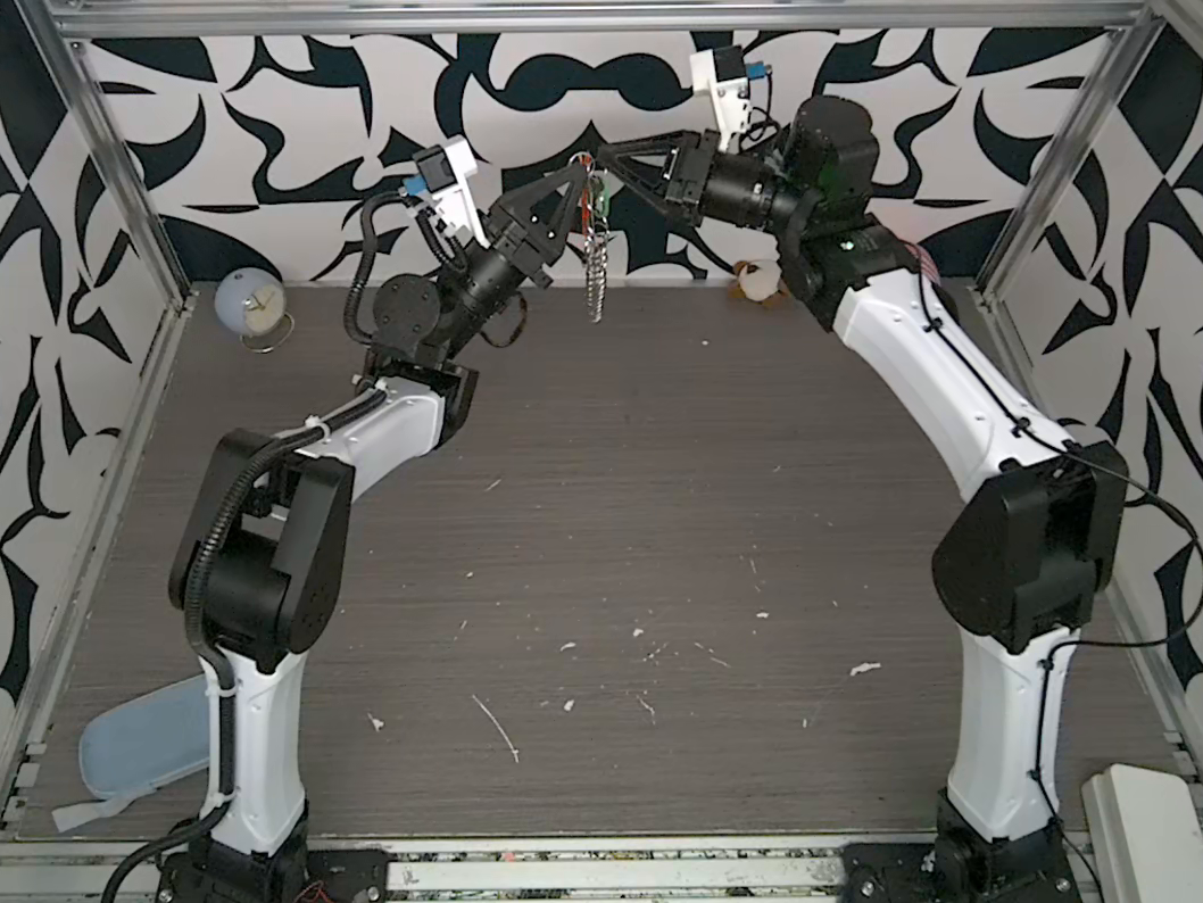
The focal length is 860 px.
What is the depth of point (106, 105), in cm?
104.9
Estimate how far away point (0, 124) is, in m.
0.897
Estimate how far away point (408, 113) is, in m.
1.081
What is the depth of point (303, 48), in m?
1.010
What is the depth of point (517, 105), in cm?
107.2
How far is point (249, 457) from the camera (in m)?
0.559
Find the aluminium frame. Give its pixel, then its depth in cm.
(1104, 1), 96.8 cm
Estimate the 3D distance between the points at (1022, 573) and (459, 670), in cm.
55.7
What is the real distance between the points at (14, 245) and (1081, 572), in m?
1.020
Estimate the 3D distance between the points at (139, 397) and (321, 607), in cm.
74.2
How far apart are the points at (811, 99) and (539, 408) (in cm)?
56.3
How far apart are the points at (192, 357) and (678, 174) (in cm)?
79.1
